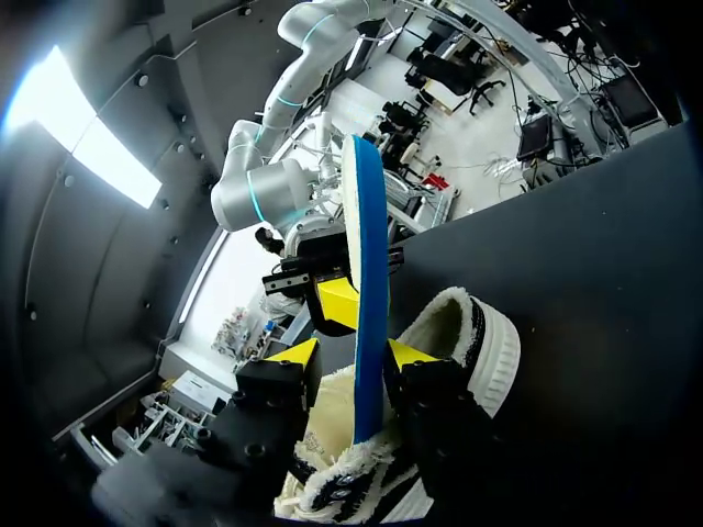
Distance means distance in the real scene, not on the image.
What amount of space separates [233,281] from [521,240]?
4492mm

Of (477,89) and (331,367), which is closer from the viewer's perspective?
(331,367)

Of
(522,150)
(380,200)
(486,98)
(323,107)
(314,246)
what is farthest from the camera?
(323,107)

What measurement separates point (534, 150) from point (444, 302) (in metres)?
0.93

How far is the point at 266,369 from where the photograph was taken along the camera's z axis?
0.262 feet

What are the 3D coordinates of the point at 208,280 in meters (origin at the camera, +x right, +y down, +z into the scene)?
(-2.795, 0.433, 3.834)

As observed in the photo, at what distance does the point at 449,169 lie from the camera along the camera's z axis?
7.450 ft

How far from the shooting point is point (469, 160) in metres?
1.93

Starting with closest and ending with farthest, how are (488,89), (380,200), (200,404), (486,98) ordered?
(380,200) → (486,98) → (488,89) → (200,404)

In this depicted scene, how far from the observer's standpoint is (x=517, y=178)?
3.902ft

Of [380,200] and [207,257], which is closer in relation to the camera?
[380,200]

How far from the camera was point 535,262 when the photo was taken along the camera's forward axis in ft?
0.43

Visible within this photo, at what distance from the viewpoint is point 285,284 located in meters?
0.20

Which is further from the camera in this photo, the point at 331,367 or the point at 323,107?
the point at 323,107

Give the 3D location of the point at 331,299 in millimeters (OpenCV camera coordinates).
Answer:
(-15, 27, 151)

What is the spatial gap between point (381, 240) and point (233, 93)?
3643mm

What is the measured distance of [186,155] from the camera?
250.1 centimetres

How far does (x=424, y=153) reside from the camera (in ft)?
11.26

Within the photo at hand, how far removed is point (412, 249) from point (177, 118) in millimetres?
3193

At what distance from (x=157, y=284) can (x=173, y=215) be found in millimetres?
1420

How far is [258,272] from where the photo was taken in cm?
407.9

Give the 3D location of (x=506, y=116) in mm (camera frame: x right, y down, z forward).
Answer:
(1460, -1346, 1545)

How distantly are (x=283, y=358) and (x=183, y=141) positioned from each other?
358.8 cm
